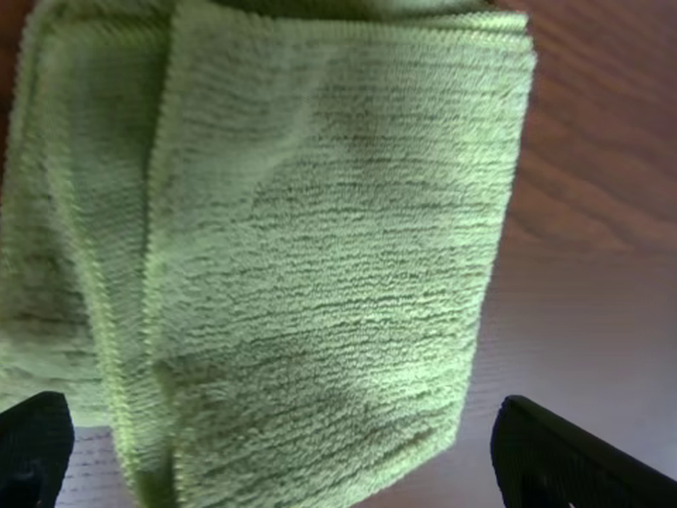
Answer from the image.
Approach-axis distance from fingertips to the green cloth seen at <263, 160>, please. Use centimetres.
4.8 centimetres
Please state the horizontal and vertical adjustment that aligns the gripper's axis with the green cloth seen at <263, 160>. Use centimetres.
0.3 centimetres left; 4.1 centimetres up
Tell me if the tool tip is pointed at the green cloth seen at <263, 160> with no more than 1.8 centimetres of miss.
no
